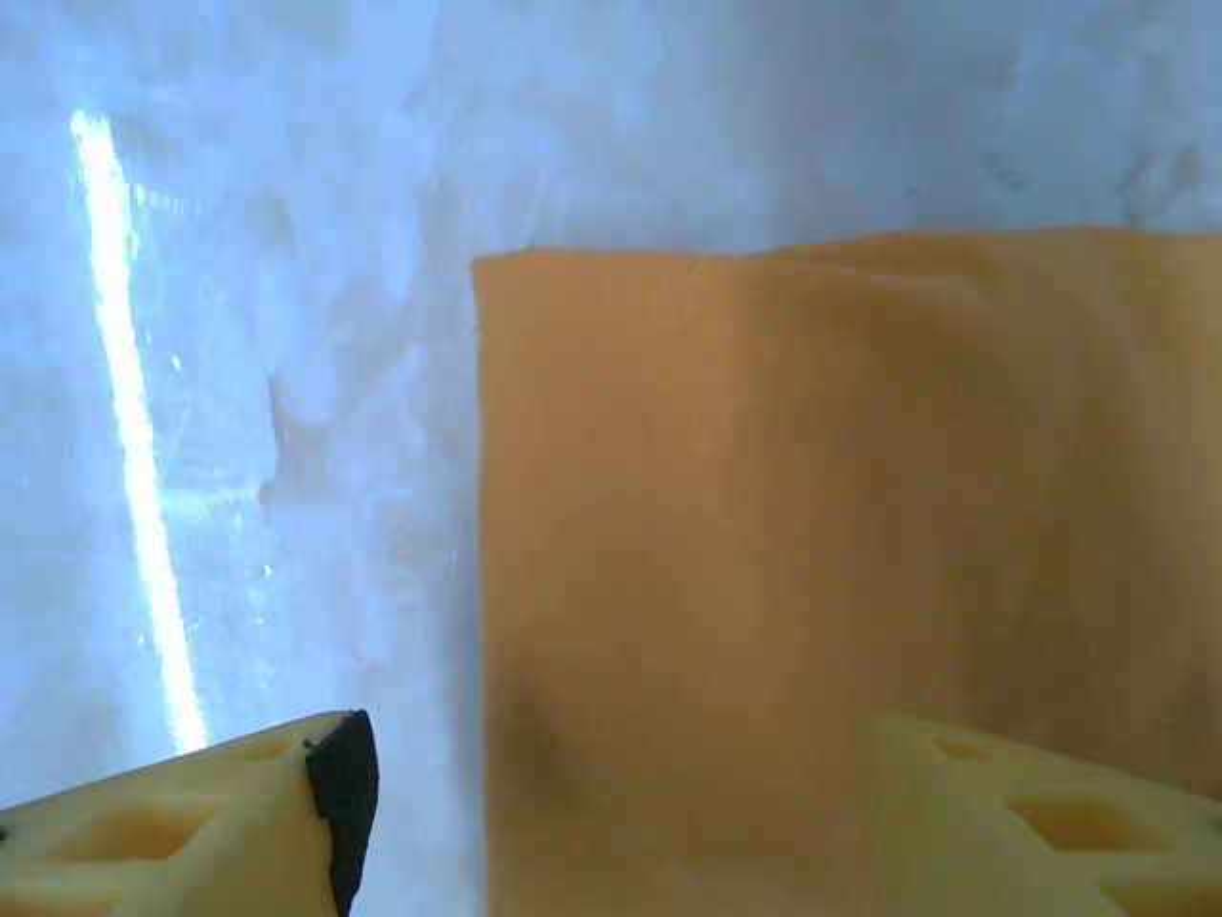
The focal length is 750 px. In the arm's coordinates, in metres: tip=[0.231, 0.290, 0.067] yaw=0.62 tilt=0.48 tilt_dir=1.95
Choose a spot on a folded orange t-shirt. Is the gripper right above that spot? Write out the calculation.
Folded orange t-shirt: at (839, 533)
Going straight down, the gripper lands at: (584, 665)
Gap right in the picture ≈ 0.046 m
Gap up in the picture ≈ 0.023 m
Picture right, in the arm's axes = (cos(yaw), sin(yaw)) = (cos(0.62), sin(0.62)) = (0.814, 0.581)
Picture up, in the arm's axes = (-sin(yaw), cos(yaw)) = (-0.581, 0.814)
Move = gap right × picture right + gap up × picture up = 0.046 × (0.814, 0.581) + 0.023 × (-0.581, 0.814) = (0.024, 0.045) m
Goal = tip + move = (0.231, 0.290) + (0.024, 0.045) = (0.255, 0.335) m
Length of the move = √(0.024² + 0.045²) = 0.051 m
Lined up (within 0.02 m)? 0.051 ≥ 0.02, so no
